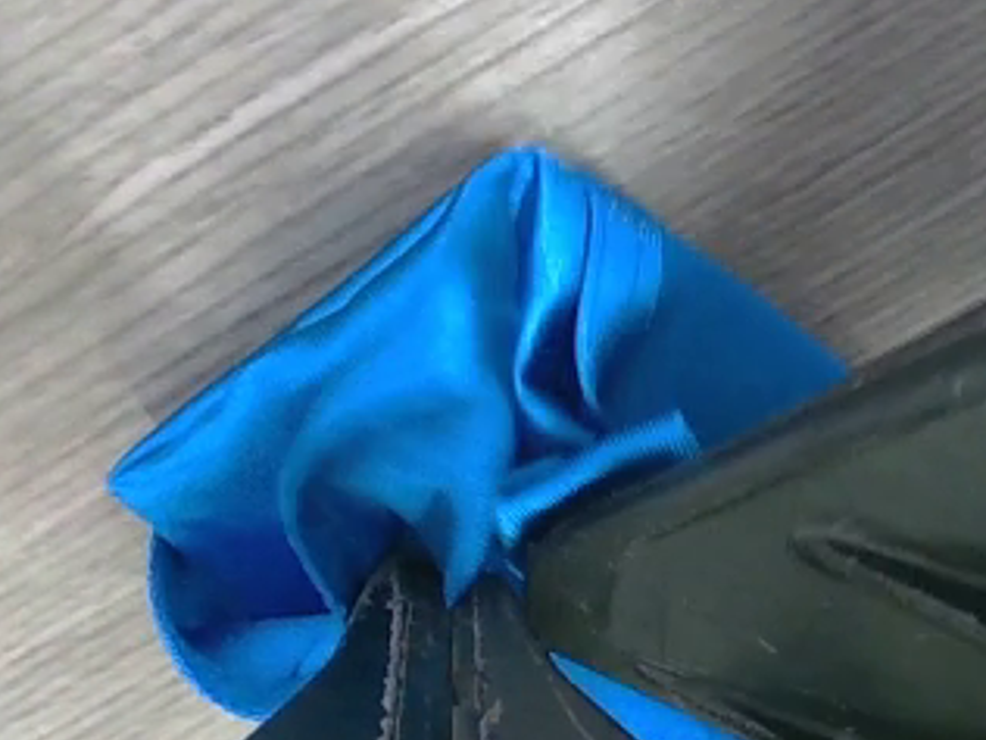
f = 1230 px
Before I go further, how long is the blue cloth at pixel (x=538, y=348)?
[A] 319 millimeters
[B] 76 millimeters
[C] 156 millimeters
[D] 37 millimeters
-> B
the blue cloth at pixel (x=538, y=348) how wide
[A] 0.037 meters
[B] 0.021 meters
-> A
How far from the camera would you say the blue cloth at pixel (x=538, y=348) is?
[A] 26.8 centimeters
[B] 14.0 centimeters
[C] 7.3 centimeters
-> B
